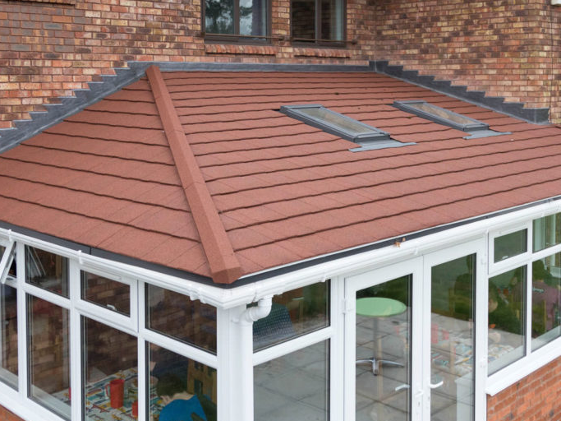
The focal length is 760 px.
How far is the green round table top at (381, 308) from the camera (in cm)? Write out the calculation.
Opposite edges: (356, 307), (406, 307)
True size: about 36.9 cm
Size in the image = 406 - 356 = 50 px
Depth = focal length * true size / size in the image = 760 * 36.9 / 50 = 560.9 cm
